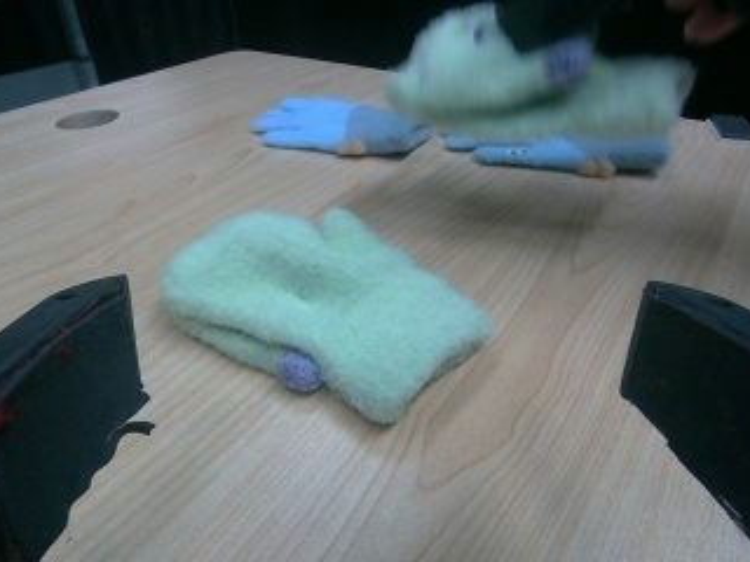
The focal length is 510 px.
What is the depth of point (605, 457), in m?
0.147
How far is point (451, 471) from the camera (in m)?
0.144
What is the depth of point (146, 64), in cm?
152.6
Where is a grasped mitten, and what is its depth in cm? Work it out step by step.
Pixel: (526, 80)
Endpoints: (412, 53), (669, 127)
Size in the image = √((669 - 412)² + (127 - 53)²) = 267 px
Actual size ≈ 10.4 cm
Depth = focal length × actual size / size in the image = 510 × 10.4 / 267 = 19.9 cm
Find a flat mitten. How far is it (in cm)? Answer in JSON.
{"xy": [329, 307], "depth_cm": 18.0}
